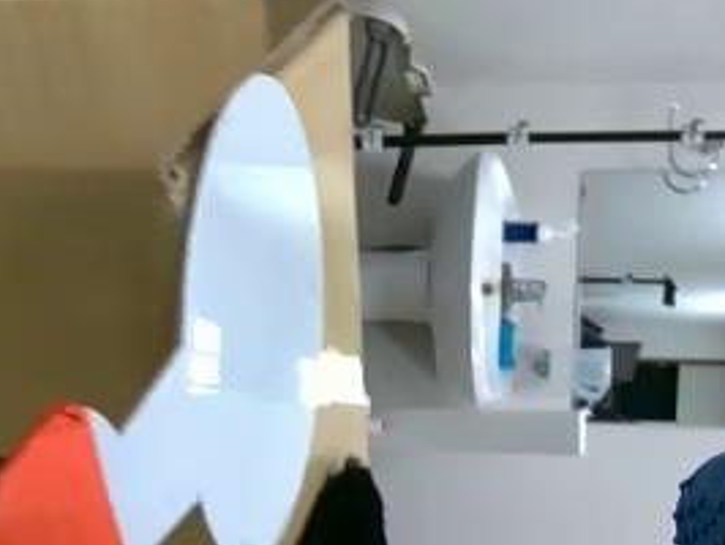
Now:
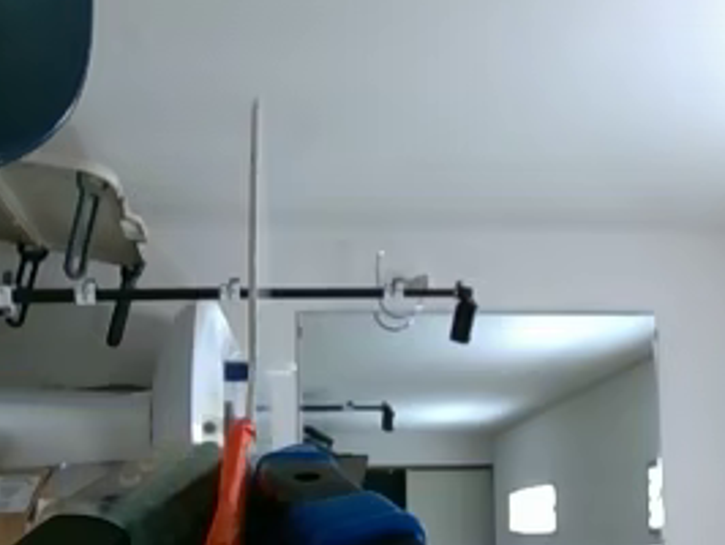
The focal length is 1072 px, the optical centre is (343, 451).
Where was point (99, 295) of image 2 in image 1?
[385, 141]
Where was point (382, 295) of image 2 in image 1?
[680, 139]
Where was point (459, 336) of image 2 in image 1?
out of view
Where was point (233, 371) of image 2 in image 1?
[512, 232]
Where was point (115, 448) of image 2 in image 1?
[391, 306]
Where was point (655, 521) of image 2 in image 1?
out of view
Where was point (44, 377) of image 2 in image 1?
hidden
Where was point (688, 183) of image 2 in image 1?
out of view
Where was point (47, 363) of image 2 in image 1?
hidden
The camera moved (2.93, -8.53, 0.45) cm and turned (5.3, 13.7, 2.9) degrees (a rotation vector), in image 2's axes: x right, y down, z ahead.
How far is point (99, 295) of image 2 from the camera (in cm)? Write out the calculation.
Same point in image 1: (385, 141)
Lens distortion: small
With the camera's turn undone = (385, 141) rotated by (-5.3, -13.7, -2.9) degrees = (114, 246)
Disparity in y = 246 - 295 = -49 px
Pixels from centre = 246 - 451 = -205 px
Depth = (focal length * move down - pixels from centre * move ahead) / disparity = (1072 * (-8.53) - (-205) * 0.45) / (-49) = (-9144.16 - (-92.25)) / (-49) = -9051.91 / (-49) = 184.7 cm
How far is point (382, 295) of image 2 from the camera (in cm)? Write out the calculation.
Same point in image 1: (680, 139)
Lens distortion: small
With the camera's turn undone = (680, 139) rotated by (-5.3, -13.7, -2.9) degrees = (396, 246)
Disparity in y = 246 - 295 = -49 px
Pixels from centre = 246 - 451 = -205 px
Depth = (focal length * move down - pixels from centre * move ahead) / disparity = (1072 * (-8.53) - (-205) * 0.45) / (-49) = (-9144.16 - (-92.25)) / (-49) = -9051.91 / (-49) = 184.7 cm
